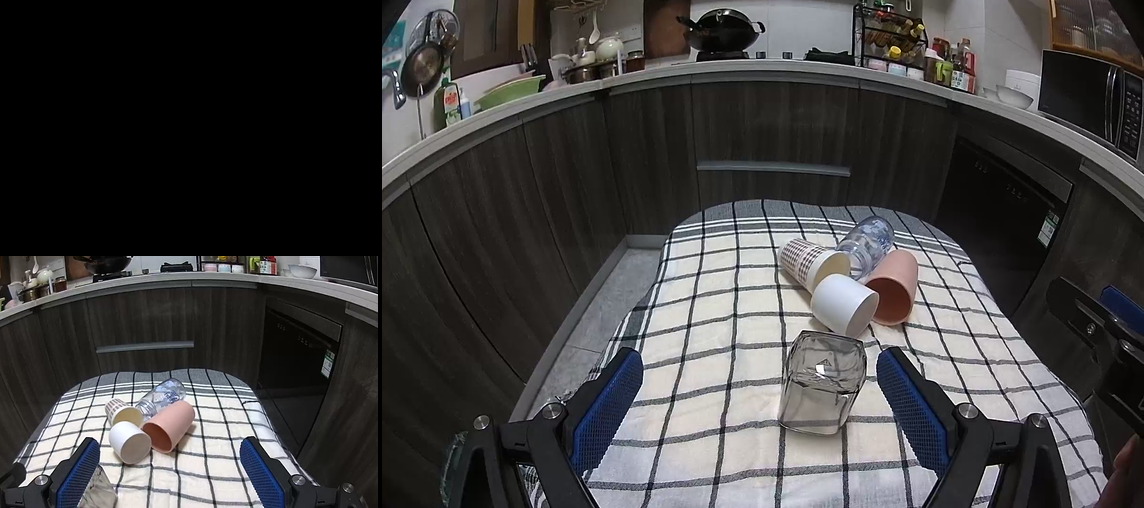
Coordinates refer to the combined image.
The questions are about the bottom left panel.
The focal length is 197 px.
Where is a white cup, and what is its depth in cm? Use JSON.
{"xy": [130, 442], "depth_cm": 32.9}
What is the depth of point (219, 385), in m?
0.574
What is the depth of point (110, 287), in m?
0.928
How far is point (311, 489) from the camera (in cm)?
6.0
